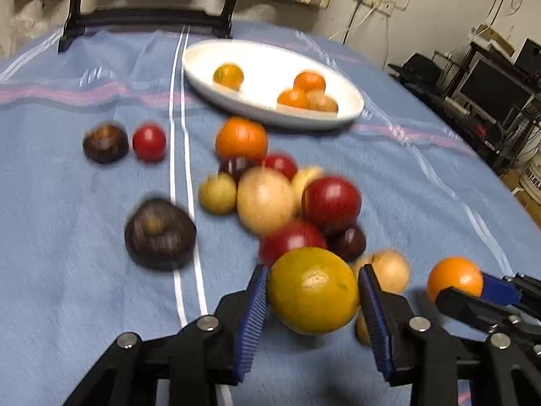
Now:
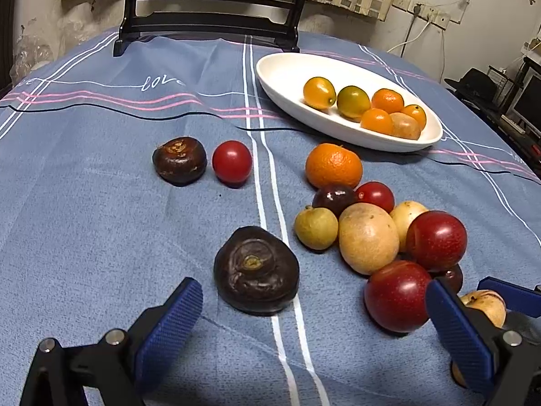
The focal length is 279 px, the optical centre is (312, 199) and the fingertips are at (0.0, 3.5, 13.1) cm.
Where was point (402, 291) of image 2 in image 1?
[285, 244]
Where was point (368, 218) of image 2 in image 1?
[261, 182]
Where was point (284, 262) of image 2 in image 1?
[180, 223]
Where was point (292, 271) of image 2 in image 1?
[186, 230]
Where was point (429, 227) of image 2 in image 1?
[318, 187]
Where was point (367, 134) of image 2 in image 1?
[280, 113]
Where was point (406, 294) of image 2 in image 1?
[289, 248]
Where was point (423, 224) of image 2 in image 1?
[313, 185]
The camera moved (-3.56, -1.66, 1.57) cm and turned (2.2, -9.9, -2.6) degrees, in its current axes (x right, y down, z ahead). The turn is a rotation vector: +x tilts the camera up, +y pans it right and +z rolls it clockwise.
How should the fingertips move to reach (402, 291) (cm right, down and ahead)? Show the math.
In image 1: (285, 244)
Lens distortion: too large to triangulate
Estimated depth ≈ 13.1 cm
Right of the camera ≈ 4.5 cm
Down from the camera ≈ 4.6 cm
Offset = (right, down, depth) − fingertips = (4.5, 4.6, 13.1) − (0.0, 3.5, 13.1) = (4.5, 1.1, 0.0) cm
Is that point where the fingertips would close? maybe
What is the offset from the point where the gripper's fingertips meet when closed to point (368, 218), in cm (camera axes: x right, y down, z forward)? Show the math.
In image 1: (261, 182)
Lens distortion: small
Without the rotation = (261, 182) rotated by (-2.2, 9.9, 2.6) degrees = (310, 192)
Disparity in x = 310 − 368 = -58 px
Pixels from centre = 310 − 312 = -2 px
Depth = (focal length × move right − pixels from centre × move ahead) ÷ disparity = (279 × (-3.56) − (-2) × 1.57) ÷ (-58) = (-993.24 − (-3.14)) ÷ (-58) = -990.1 ÷ (-58) = 17.1 cm
Right of the camera = (x − centre x) × depth ÷ focal length = (368 − 312) × 17.1 ÷ 279 = 3.4 cm
Down from the camera = (y − centre y) × depth ÷ focal length = (218 − 199) × 17.1 ÷ 279 = 1.2 cm
Offset = (right, down, depth) − fingertips = (3.4, 1.2, 17.1) − (0.0, 3.5, 13.1) = (3.4, -2.3, 4.0) cm
Is that point where the fingertips would close? no
